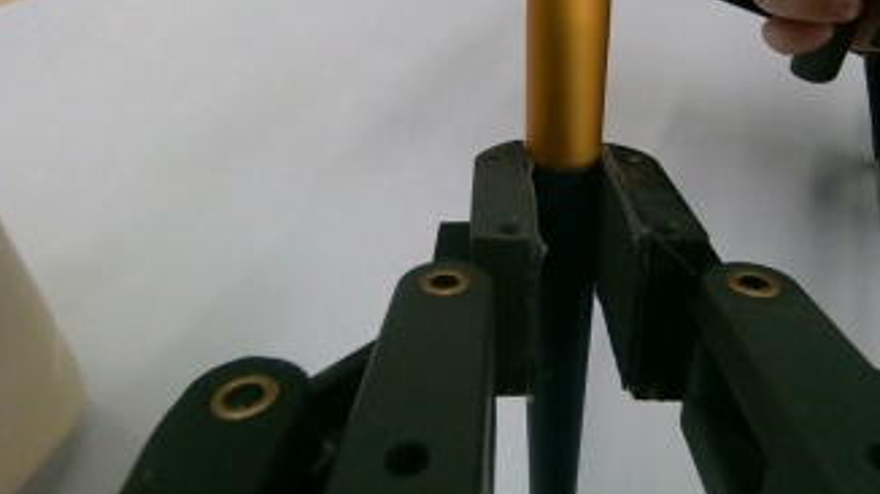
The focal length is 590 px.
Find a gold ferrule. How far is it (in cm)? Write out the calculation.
Position in the image: (568, 136)
Opposite edges: (527, 16), (608, 18)
Span in the image = √((608 − 527)² + (18 − 16)²) = 81 px
Actual span ≈ 1.1 cm
Distance = focal length × actual span ÷ span in the image = 590 × 1.1 ÷ 81 = 8.0 cm
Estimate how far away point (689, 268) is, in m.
0.07
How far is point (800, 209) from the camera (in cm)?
34.5
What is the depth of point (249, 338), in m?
0.22
